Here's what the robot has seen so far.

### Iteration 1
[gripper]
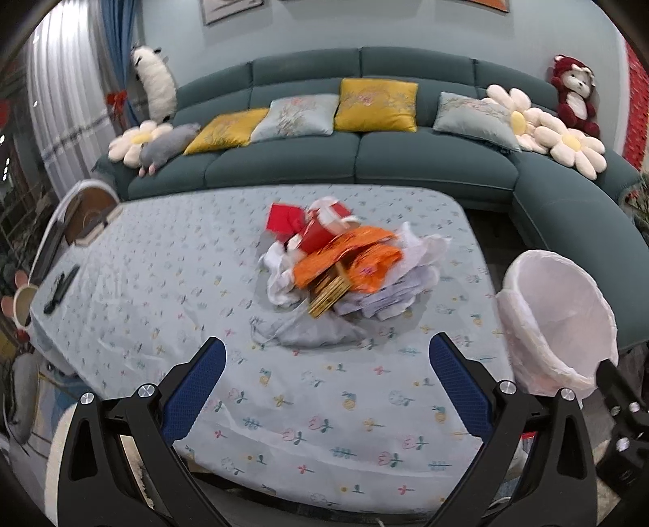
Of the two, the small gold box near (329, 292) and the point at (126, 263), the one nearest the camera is the small gold box near (329, 292).
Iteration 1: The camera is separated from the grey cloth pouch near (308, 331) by 28.4 cm.
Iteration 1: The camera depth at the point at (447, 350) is 9.1 cm.

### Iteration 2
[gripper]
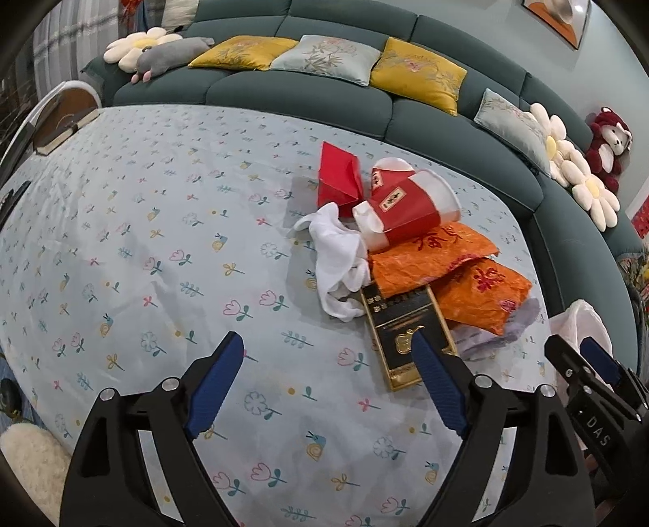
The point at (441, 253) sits 19.1 cm from the camera.

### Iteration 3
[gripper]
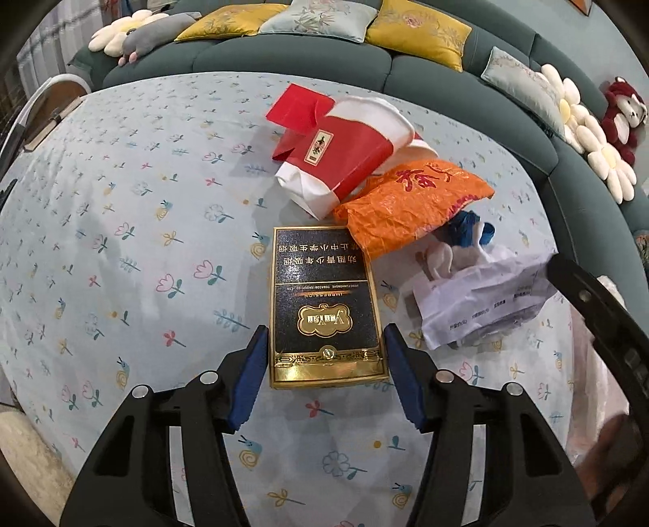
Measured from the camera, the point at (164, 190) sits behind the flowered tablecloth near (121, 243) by 3.1 cm.

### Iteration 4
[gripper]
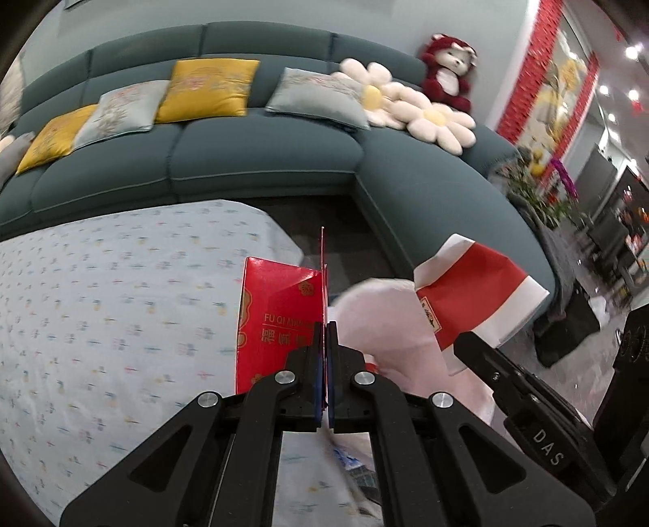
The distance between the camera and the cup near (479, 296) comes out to 14.1 cm.
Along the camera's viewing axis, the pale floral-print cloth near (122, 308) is 24.5 cm out.

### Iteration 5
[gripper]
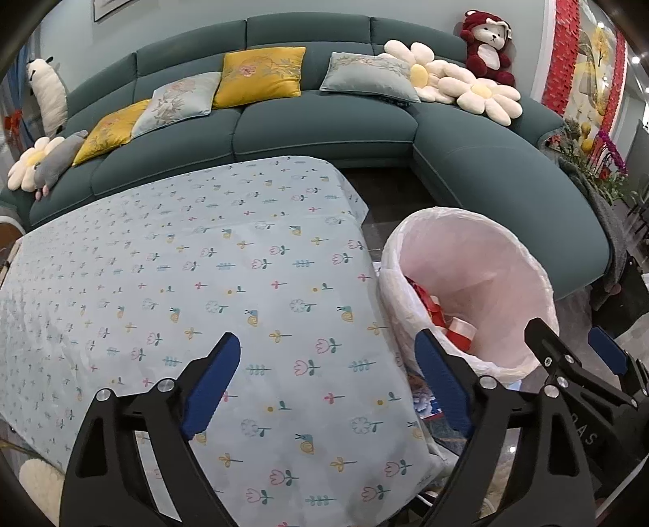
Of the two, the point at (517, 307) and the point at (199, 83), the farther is the point at (199, 83).
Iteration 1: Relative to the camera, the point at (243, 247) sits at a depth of 43.8 cm.
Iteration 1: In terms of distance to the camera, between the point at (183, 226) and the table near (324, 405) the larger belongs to the point at (183, 226).
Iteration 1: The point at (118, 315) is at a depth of 33.3 cm.
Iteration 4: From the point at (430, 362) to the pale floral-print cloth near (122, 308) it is 48.3 cm.
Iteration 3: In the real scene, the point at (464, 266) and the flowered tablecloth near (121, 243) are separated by 27.7 cm, point to point.
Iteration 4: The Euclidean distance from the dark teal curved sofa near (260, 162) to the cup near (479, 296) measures 78.5 cm.
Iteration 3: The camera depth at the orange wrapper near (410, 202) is 13.8 cm.
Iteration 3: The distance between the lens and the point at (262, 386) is 12.8 cm.
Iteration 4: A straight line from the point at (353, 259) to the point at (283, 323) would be 91.3 cm long.
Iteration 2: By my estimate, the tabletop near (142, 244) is 20.3 cm from the camera.
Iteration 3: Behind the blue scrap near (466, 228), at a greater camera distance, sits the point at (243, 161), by 4.4 cm.
